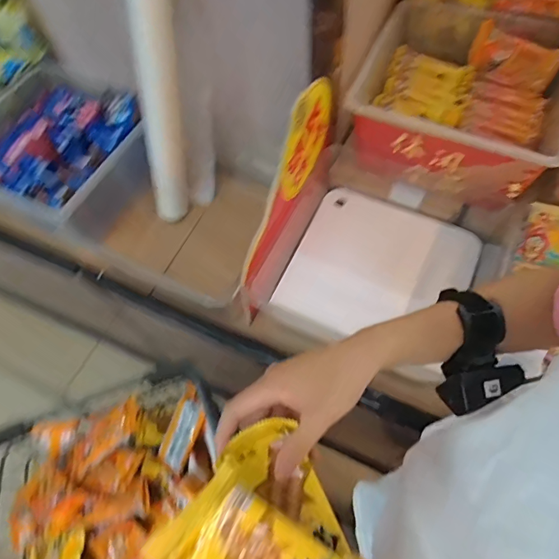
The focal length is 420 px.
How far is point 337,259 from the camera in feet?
2.218

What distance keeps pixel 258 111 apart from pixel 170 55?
0.489ft

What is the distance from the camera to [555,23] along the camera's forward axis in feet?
2.177

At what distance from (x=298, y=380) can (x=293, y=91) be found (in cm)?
45.7

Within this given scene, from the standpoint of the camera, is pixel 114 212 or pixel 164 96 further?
pixel 114 212

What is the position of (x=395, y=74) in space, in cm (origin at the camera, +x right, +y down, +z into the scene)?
(20.3, -36.1, 73.7)

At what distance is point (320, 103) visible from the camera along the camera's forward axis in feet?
1.867

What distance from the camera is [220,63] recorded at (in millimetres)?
618

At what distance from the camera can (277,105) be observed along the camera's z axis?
64.3 centimetres

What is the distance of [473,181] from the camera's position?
622 mm

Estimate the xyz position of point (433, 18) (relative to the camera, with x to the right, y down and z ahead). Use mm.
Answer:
(262, -446, 716)

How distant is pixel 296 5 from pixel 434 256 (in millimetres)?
409

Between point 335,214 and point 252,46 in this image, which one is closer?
point 252,46

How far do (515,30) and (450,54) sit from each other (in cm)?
10.6

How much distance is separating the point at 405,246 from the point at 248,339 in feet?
0.974

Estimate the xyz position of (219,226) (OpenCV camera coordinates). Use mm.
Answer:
(-119, -106, 828)

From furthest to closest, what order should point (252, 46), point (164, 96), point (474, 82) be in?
point (474, 82) > point (164, 96) > point (252, 46)

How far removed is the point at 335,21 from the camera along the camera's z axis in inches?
22.29

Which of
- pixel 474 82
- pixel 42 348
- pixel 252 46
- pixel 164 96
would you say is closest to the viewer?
pixel 252 46

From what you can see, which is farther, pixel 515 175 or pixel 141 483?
pixel 141 483

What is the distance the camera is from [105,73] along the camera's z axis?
752 millimetres

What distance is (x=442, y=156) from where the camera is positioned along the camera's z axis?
595 millimetres

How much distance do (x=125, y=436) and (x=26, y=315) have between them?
1.044 meters
